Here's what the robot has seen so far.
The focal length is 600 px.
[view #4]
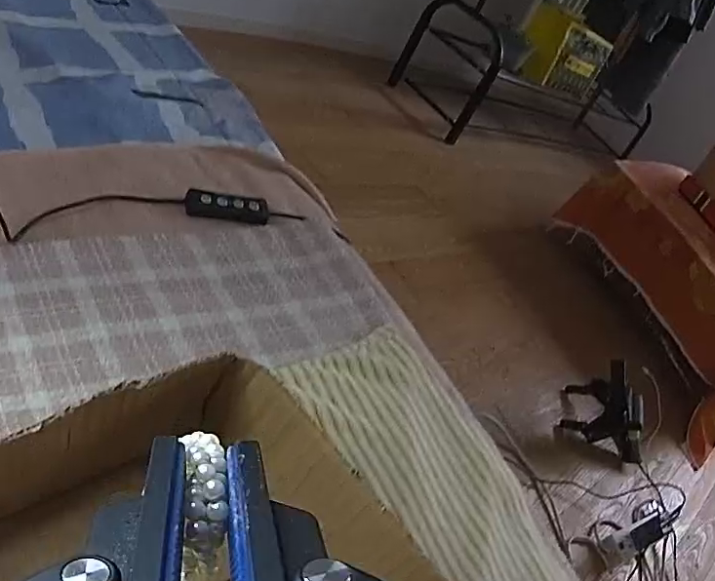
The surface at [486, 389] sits 1.04 metres from the camera.
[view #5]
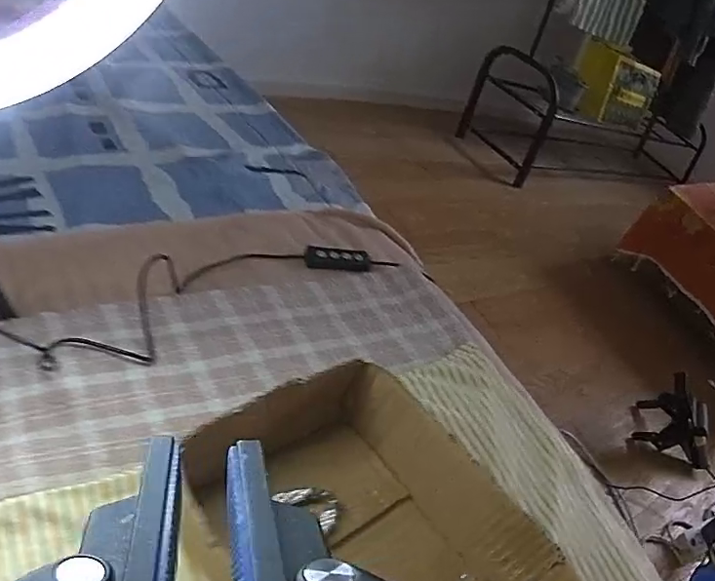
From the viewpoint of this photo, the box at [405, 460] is 0.41 metres away.
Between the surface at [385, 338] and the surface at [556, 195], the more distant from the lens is the surface at [556, 195].
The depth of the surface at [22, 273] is 0.45 metres.
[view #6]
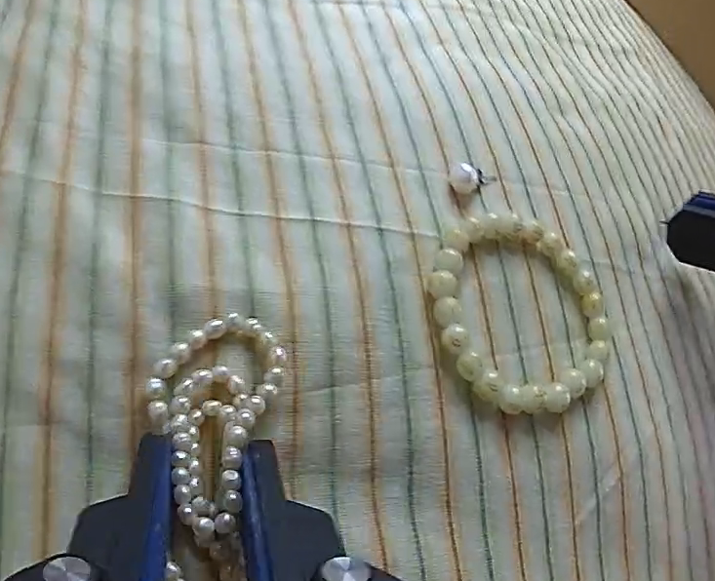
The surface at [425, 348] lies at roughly 0.15 metres from the camera.
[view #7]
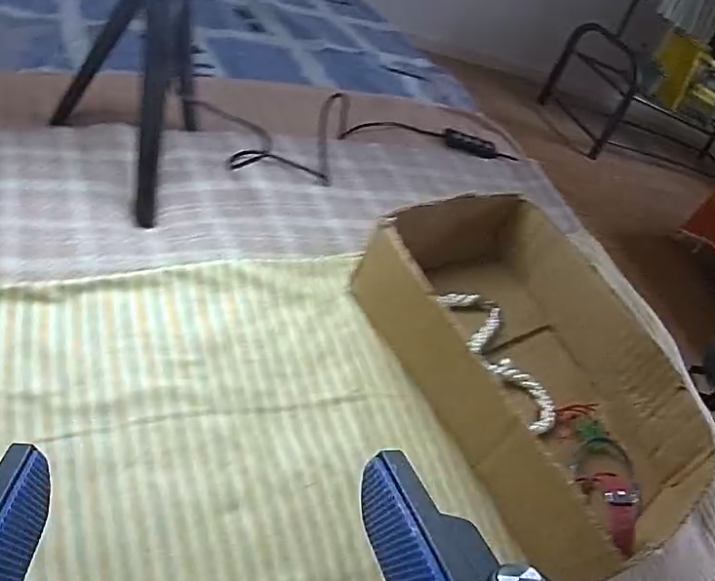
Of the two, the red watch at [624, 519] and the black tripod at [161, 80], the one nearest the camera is the red watch.
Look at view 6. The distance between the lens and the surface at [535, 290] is 0.17 metres.
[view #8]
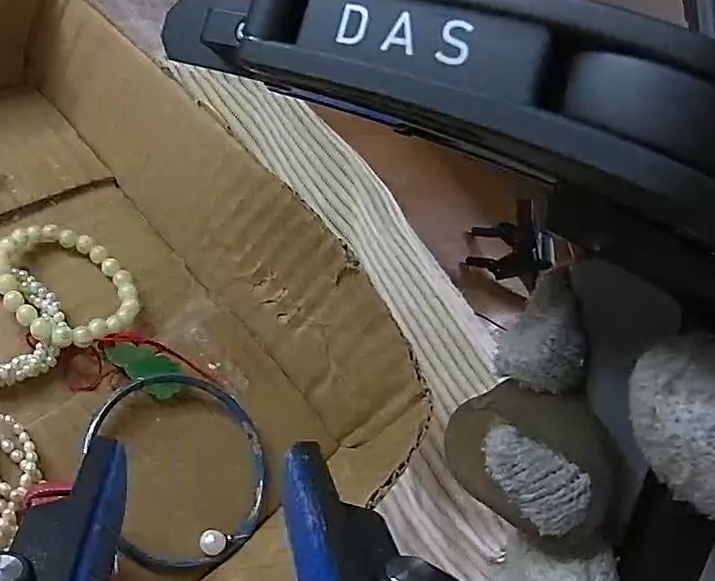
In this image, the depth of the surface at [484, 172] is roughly 1.42 metres.
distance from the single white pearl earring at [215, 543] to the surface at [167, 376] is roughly 0.06 metres
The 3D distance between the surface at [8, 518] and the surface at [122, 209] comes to 0.15 metres.
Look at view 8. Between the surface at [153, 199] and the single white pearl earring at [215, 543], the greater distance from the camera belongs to the surface at [153, 199].
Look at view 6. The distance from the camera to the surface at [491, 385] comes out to 0.15 metres.
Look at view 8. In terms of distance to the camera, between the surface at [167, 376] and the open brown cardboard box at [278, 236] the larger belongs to the open brown cardboard box at [278, 236].
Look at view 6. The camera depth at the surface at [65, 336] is 0.12 metres.
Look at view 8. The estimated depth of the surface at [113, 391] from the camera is 0.20 metres.
